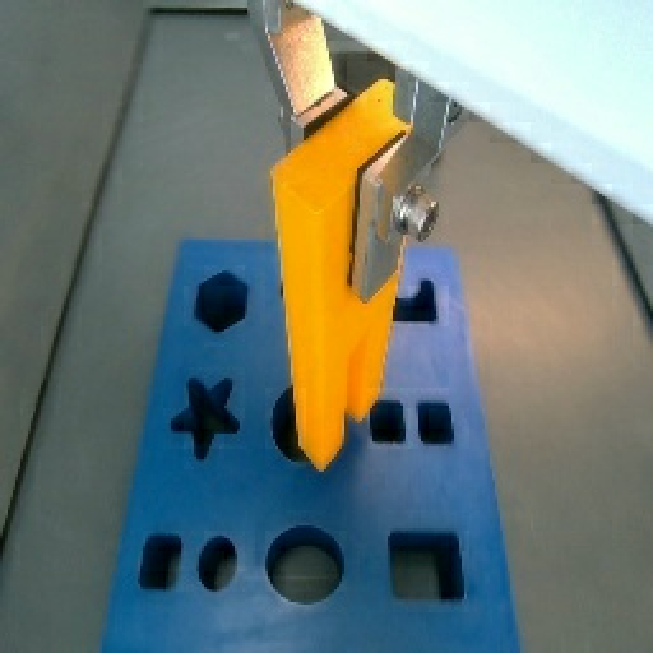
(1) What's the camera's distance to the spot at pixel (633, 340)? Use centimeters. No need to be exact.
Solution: 36 centimeters
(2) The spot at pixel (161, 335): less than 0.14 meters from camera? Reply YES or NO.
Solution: NO
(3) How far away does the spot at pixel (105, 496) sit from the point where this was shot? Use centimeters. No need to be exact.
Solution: 29 centimeters
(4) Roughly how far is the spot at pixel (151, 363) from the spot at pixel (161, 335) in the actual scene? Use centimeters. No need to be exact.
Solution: 6 centimeters
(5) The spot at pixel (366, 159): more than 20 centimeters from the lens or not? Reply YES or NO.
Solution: NO
